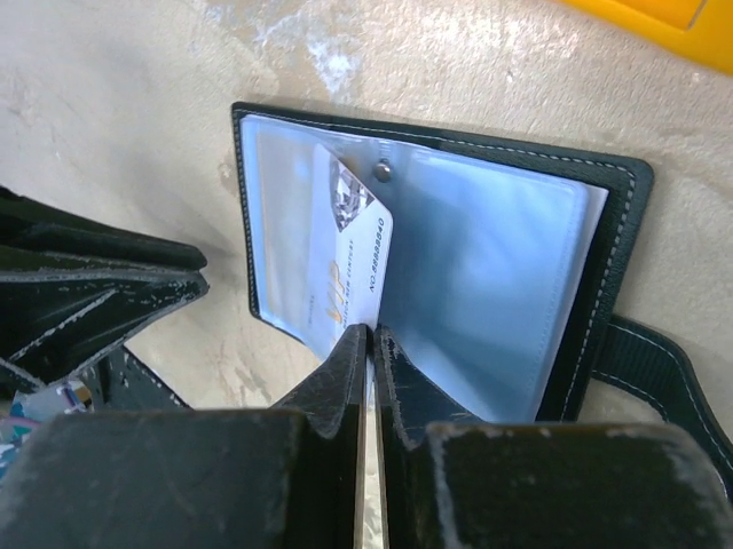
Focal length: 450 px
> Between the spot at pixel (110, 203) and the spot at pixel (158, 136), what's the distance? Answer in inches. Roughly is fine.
4 inches
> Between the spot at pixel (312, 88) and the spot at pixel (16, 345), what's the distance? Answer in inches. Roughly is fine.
6 inches
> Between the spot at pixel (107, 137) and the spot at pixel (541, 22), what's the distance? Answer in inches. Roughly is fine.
11 inches
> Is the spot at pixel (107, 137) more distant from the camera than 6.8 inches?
yep
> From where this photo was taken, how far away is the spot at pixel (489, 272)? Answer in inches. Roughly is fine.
5 inches
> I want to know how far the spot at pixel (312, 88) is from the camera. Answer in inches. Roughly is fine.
7 inches
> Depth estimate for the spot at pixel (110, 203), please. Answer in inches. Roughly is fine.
12 inches
